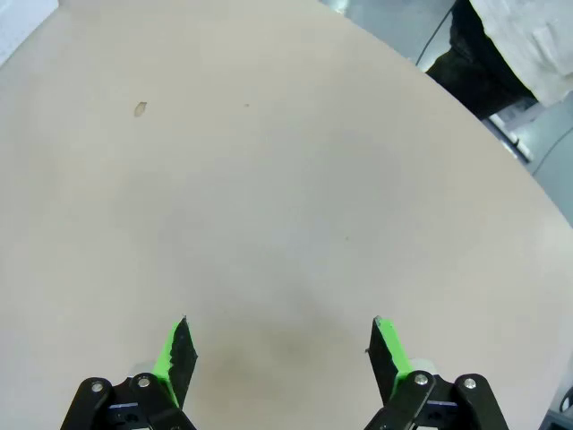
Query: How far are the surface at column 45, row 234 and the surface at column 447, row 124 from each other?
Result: 15.9 in
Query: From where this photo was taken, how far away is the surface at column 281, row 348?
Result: 9.4 in
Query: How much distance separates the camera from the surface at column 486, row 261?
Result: 11.2 in
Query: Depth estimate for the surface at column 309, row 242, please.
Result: 10.2 in
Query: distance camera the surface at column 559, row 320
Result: 11.6 in
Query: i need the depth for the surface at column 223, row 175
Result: 10.2 in
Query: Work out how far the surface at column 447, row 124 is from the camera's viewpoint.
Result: 12.1 in
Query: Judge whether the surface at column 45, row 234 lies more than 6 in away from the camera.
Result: yep
